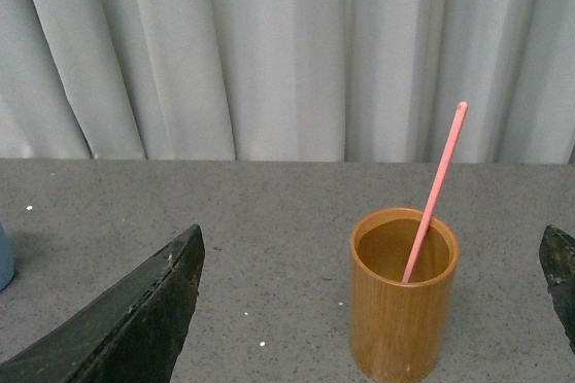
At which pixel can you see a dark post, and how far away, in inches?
Can't see any dark post.
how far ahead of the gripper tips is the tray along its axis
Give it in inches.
Can't see any tray.
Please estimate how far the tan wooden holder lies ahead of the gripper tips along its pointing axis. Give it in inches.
About 4.5 inches.
